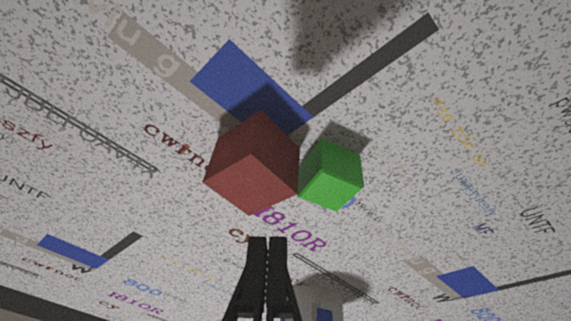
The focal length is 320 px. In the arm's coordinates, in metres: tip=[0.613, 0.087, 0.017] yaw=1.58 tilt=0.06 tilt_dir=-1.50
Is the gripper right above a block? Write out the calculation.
Block: pixel (255, 165)
Where the gripper would land: (284, 123)
Offset right in the picture ≈ -0.012 m
Offset up in the picture ≈ 0.001 m
Picture right, in the arm's axes = (cos(yaw), sin(yaw)) = (cos(1.58), sin(1.58)) = (-0.009, 1.000)
Picture up, in the arm's axes = (-sin(yaw), cos(yaw)) = (-1.000, -0.009)
Move = offset right × picture right + offset up × picture up = -0.012 × (-0.009, 1.000) + 0.001 × (-1.000, -0.009) = (-0.001, -0.012) m
New position = tip + move = (0.613, 0.087) + (-0.001, -0.012) = (0.612, 0.075) m
Length of the move = √((-0.001)² + (-0.012)²) = 0.012 m
Lined up (within 0.02 m)? 0.012 < 0.02, so yes
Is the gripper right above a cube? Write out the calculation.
Cube: pixel (330, 175)
Where the gripper would land: (284, 123)
Offset right in the picture ≈ 0.028 m
Offset up in the picture ≈ -0.013 m
Picture right, in the arm's axes = (cos(yaw), sin(yaw)) = (cos(1.58), sin(1.58)) = (-0.009, 1.000)
Picture up, in the arm's axes = (-sin(yaw), cos(yaw)) = (-1.000, -0.009)
Move = offset right × picture right + offset up × picture up = 0.028 × (-0.009, 1.000) + (-0.013) × (-1.000, -0.009) = (0.013, 0.028) m
New position = tip + move = (0.613, 0.087) + (0.013, 0.028) = (0.626, 0.115) m
Length of the move = √(0.013² + 0.028²) = 0.031 m
Lined up (within 0.02 m)? 0.031 ≥ 0.02, so no
